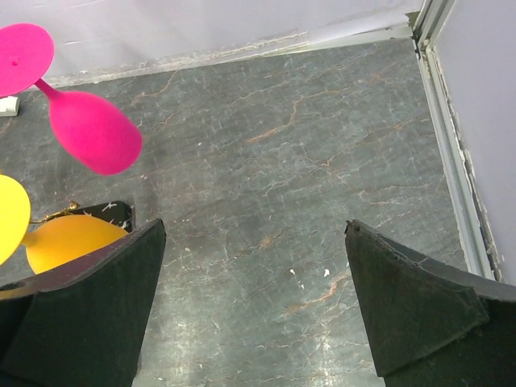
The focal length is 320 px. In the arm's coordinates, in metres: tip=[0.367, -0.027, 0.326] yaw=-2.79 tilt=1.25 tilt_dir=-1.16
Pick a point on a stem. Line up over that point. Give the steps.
Stem: pixel (51, 93)
Spot straight below the gripper: (289, 283)
Error right in the picture ≈ -0.215 m
Error up in the picture ≈ 0.163 m
Picture right, in the arm's axes = (cos(yaw), sin(yaw)) = (cos(-2.79), sin(-2.79)) = (-0.939, -0.344)
Picture up, in the arm's axes = (-sin(yaw), cos(yaw)) = (0.344, -0.939)
Move = error right · picture right + error up · picture up = -0.215 · (-0.939, -0.344) + 0.163 · (0.344, -0.939) = (0.258, -0.079) m
Goal = tip + move = (0.367, -0.027) + (0.258, -0.079) = (0.625, -0.106) m
Length of the move = √(0.258² + (-0.079)²) = 0.270 m
Lined up before the move (within 0.02 m)? 0.270 ≥ 0.02, so no
